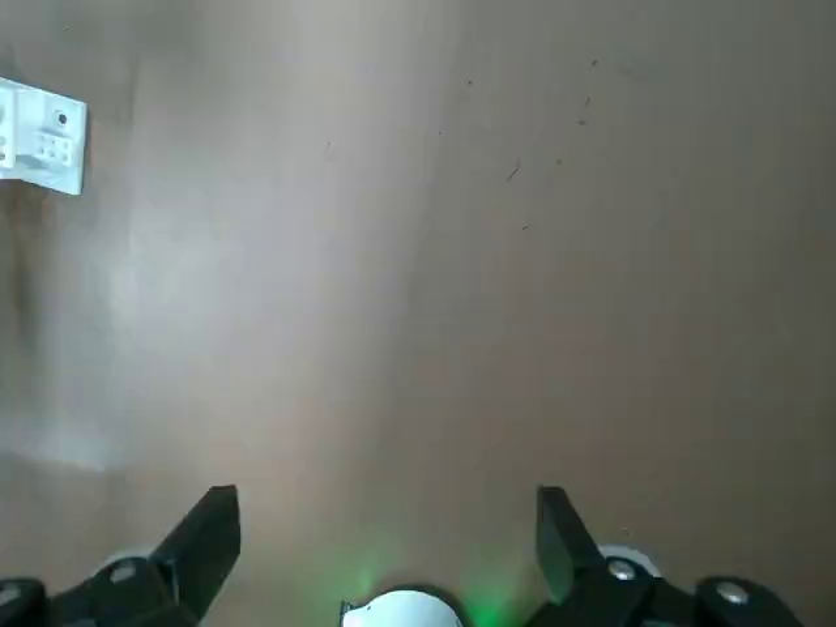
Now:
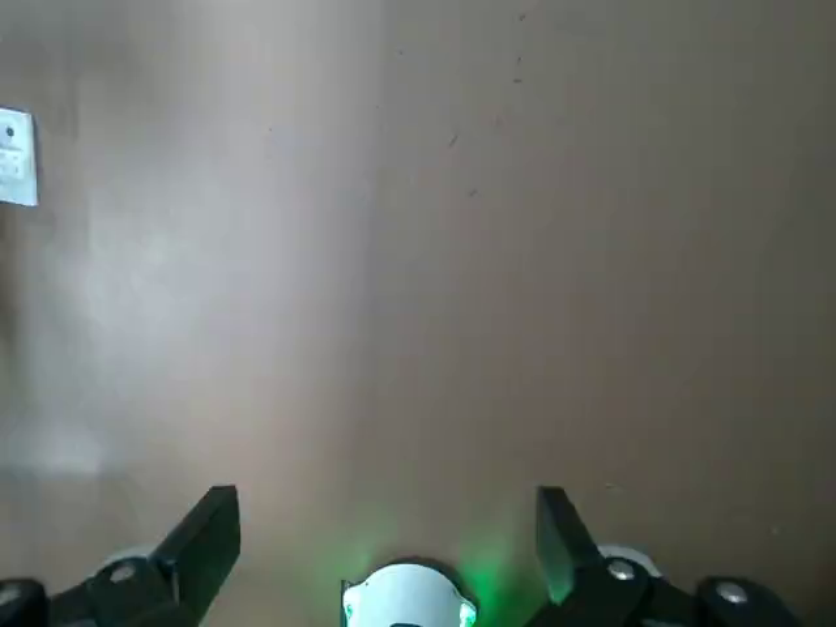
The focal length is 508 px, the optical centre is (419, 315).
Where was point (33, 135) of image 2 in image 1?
[85, 124]
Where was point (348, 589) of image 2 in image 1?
[348, 612]
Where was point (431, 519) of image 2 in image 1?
[442, 547]
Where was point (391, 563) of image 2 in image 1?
[394, 589]
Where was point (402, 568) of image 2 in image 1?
[406, 595]
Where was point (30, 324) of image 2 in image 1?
[55, 313]
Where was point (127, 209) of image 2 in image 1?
[171, 208]
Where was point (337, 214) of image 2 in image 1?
[386, 235]
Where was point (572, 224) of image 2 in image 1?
[619, 268]
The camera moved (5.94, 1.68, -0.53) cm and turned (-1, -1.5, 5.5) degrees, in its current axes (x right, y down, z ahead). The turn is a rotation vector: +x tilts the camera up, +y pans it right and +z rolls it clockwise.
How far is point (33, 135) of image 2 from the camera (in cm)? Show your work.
Same point in image 1: (85, 124)
Lens distortion: small
With the camera's turn undone = (85, 124) rotated by (1, 1.5, -5.5) degrees = (85, 149)
Disparity in x = 85 - 33 = 52 px
Pixels from centre = 85 - 419 = -334 px
Depth = (focal length * move right - pixels from centre * move ahead) / disparity = (508 * 5.94 - (-334) * (-0.53)) / 52 = (3017.52 - 177.02) / 52 = 2840.5 / 52 = 54.6 cm
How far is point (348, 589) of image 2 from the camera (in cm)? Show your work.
Same point in image 1: (348, 612)
Lens distortion: small
With the camera's turn undone = (348, 612) rotated by (1, 1.5, -5.5) degrees = (390, 604)
Disparity in x = 390 - 348 = 42 px
Pixels from centre = 390 - 419 = -29 px
Depth = (focal length * move right - pixels from centre * move ahead) / disparity = (508 * 5.94 - (-29) * (-0.53)) / 42 = (3017.52 - 15.37) / 42 = 3002.15 / 42 = 71.5 cm
